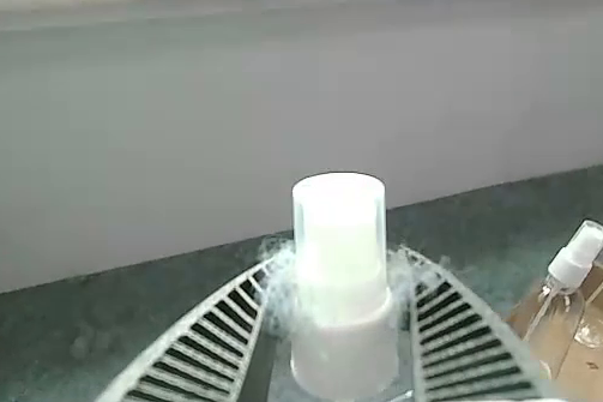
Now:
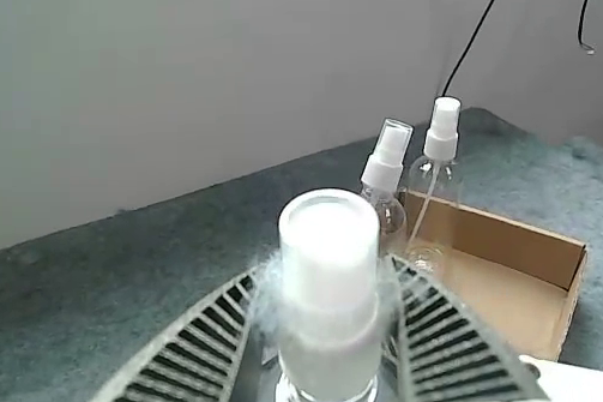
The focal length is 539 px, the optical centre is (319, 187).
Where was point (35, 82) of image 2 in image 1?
[273, 120]
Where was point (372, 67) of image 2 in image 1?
[569, 112]
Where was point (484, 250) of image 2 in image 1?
out of view
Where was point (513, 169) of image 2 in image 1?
out of view
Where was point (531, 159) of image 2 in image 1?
out of view
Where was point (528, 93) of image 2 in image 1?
out of view
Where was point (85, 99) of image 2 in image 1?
[307, 133]
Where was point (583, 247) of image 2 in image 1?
out of view
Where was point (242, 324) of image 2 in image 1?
on the gripper
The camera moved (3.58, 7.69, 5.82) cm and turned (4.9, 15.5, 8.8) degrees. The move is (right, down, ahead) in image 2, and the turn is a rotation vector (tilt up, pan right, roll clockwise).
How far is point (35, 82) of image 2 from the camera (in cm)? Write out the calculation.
Same point in image 1: (273, 120)
Lens distortion: small
Corrected for the turn = (273, 120) rotated by (-4.9, -15.5, -8.8) degrees = (113, 184)
Disparity in y = 184 - 82 = 102 px
Pixels from centre = 184 - 187 = -3 px
Depth = (focal length * move down - pixels from centre * move ahead) / disparity = (539 * 7.69 - (-3) * 5.82) / 102 = (4144.91 - (-17.46)) / 102 = 4162.37 / 102 = 40.8 cm
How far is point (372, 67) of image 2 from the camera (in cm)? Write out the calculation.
Same point in image 1: (569, 112)
Lens distortion: small
Corrected for the turn = (569, 112) rotated by (-4.9, -15.5, -8.8) degrees = (398, 139)
Disparity in y = 139 - 67 = 72 px
Pixels from centre = 139 - 187 = -48 px
Depth = (focal length * move down - pixels from centre * move ahead) / disparity = (539 * 7.69 - (-48) * 5.82) / 72 = (4144.91 - (-279.36)) / 72 = 4424.27 / 72 = 61.4 cm
